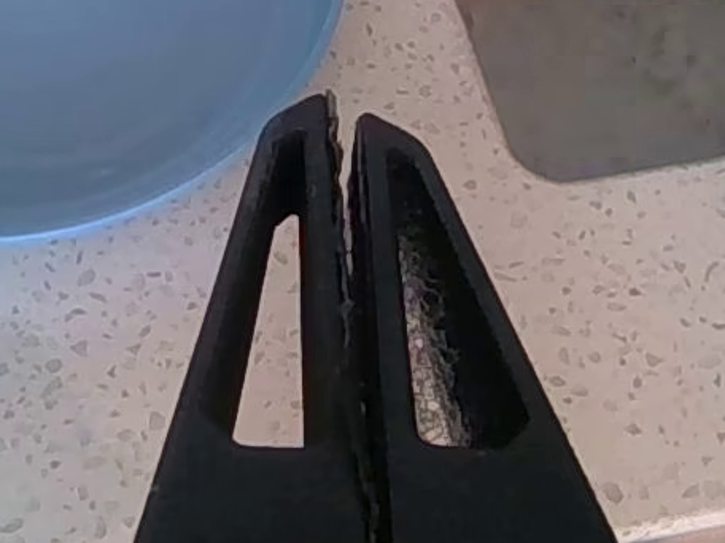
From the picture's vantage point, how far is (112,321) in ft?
0.937

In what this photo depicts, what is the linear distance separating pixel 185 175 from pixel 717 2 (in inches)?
18.29

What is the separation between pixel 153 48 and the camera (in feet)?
1.056

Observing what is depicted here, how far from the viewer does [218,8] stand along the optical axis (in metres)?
0.328

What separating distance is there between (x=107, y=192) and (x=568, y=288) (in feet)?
0.441

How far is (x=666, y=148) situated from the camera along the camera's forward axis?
1.943ft

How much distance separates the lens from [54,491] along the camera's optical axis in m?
0.265

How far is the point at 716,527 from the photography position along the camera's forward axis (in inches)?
11.02

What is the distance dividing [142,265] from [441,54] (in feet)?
0.390

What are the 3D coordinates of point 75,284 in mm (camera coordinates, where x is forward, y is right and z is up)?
(289, -83, -4)

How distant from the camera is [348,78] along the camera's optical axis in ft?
1.068

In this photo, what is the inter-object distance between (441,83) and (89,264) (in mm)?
124

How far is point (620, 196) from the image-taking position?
12.44 inches

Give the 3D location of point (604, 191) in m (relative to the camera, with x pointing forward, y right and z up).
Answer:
(0.316, 0.070, 0.024)

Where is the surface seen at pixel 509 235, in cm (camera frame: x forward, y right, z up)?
(30.8, 4.1, 1.1)

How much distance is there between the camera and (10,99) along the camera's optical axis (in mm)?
310

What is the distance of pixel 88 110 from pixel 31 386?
0.293 ft
